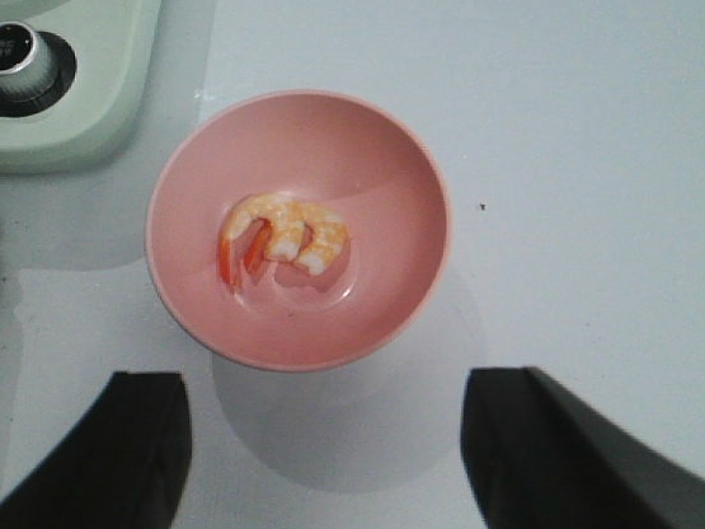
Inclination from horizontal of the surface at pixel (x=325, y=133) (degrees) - 64°
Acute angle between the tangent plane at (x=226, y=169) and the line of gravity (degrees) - 24°
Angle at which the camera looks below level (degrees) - 70°
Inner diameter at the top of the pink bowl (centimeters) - 12.7 centimeters
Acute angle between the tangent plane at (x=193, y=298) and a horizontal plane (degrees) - 67°
